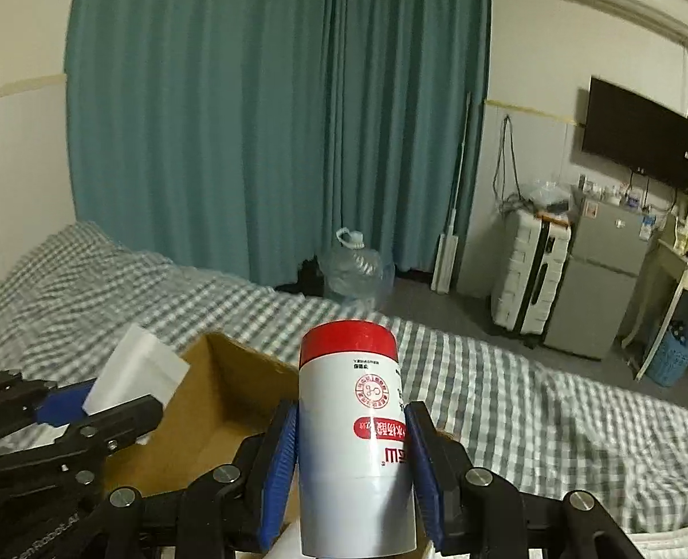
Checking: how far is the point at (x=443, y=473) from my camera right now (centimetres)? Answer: 7.3
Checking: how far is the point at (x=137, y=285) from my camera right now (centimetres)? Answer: 57.4
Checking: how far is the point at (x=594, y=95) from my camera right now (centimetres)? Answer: 132.2
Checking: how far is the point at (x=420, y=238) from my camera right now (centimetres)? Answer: 219.4
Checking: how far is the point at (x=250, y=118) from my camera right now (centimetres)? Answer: 144.7
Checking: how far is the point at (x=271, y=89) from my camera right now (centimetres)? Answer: 152.0
